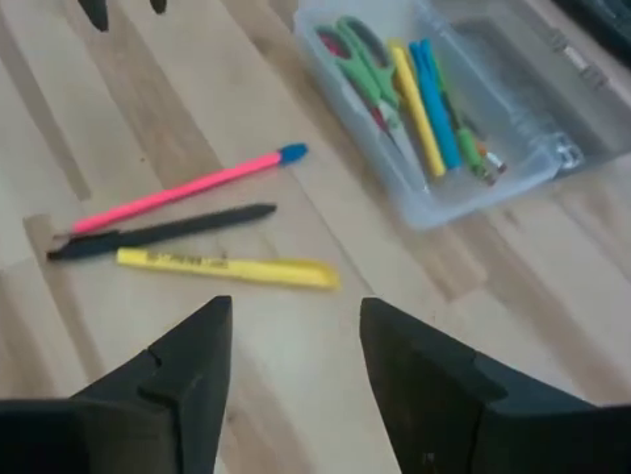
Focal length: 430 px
If detections are sorted by top-left-origin y in ascending order, which comes first, the yellow highlighter near (313, 274) or the blue pen near (421, 48)?
The blue pen.
A list of the two items meant to run from left to right was accidentally written right to left. Which item heads that mistaken list, the blue cap near (292, 152) or the blue pen near (421, 48)?
The blue pen.
With left and right reversed by mistake, which of the blue pen near (421, 48) or the black pen near (86, 245) would be picked as 'the one on the right'?
The black pen.
From the camera's viewpoint, should the blue cap near (292, 152) be moved left or right to close the sideways gap to the black pen near (86, 245)?
Left.
